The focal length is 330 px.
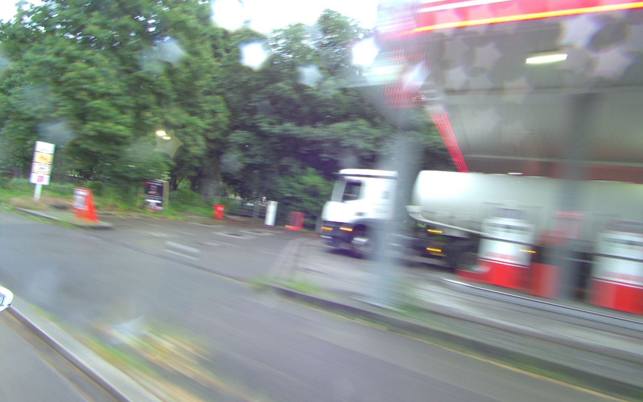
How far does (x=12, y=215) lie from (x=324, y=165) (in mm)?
17695

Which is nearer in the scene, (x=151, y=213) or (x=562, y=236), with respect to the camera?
(x=562, y=236)

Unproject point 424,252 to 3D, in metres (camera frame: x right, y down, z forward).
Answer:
(3.73, 1.49, 12.08)

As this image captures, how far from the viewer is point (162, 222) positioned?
13636 millimetres

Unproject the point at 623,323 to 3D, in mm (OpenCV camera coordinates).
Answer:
(5897, 2145, 6478)

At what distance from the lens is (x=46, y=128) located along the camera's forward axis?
13799 millimetres

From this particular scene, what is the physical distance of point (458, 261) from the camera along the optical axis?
34.3 feet

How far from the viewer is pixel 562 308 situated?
22.8ft

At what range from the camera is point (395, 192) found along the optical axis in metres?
5.08

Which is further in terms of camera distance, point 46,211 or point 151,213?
point 151,213

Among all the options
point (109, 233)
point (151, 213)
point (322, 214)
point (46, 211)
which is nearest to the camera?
point (109, 233)

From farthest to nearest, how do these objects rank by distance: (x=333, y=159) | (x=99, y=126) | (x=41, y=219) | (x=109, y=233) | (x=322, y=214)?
1. (x=333, y=159)
2. (x=322, y=214)
3. (x=99, y=126)
4. (x=41, y=219)
5. (x=109, y=233)

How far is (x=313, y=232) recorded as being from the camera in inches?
738

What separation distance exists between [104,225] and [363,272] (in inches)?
300

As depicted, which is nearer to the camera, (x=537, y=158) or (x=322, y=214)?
(x=537, y=158)

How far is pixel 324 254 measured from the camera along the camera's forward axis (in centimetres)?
1125

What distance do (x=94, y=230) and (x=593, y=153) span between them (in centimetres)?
1644

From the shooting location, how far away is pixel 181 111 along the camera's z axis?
18.4m

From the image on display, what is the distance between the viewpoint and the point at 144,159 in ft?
48.1

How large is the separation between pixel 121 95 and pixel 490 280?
1602cm

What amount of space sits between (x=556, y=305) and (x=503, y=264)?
1.30 m

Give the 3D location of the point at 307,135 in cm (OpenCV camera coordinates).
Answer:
(-88, -408, 1879)

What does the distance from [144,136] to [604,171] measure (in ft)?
65.9
